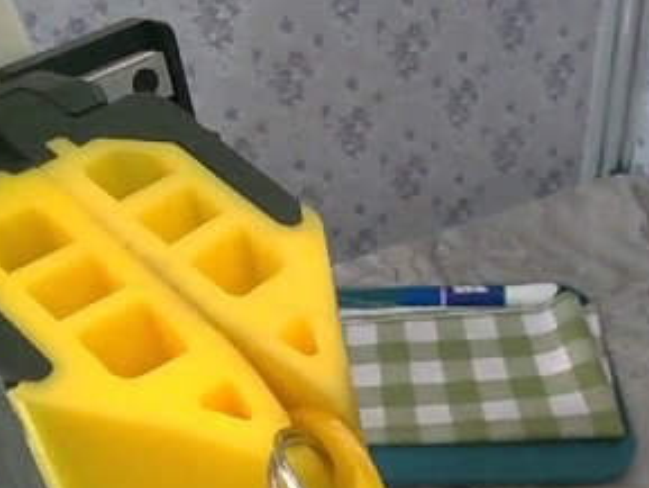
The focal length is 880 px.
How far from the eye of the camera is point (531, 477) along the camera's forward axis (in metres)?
0.570

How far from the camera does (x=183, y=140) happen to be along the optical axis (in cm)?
13.7

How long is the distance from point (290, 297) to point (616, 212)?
2.637 ft

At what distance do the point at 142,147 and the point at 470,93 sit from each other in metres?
0.768

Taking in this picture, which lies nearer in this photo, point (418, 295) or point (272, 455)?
point (272, 455)

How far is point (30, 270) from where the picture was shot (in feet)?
0.374

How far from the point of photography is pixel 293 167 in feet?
2.707

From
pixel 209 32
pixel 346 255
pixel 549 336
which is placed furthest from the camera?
pixel 346 255

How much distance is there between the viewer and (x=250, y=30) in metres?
0.747

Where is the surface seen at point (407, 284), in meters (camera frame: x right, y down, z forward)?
(0.074, 0.037, 0.785)

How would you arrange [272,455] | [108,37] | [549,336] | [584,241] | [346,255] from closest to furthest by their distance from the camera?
1. [272,455]
2. [108,37]
3. [549,336]
4. [584,241]
5. [346,255]

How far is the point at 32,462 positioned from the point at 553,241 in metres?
0.759

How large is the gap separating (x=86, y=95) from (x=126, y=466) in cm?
6.5

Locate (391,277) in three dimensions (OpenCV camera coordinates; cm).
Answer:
(6.1, 3.2, 79.7)

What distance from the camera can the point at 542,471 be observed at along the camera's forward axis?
57.3 centimetres

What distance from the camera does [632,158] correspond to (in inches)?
37.88

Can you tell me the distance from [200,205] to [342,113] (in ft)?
2.303

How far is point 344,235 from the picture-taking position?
88.7 cm

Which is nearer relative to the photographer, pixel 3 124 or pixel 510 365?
pixel 3 124

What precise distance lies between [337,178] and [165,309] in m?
0.744

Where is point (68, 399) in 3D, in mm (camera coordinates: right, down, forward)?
(-30, 18, 101)

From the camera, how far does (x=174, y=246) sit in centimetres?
12.0

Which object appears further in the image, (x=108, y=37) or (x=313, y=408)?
(x=108, y=37)
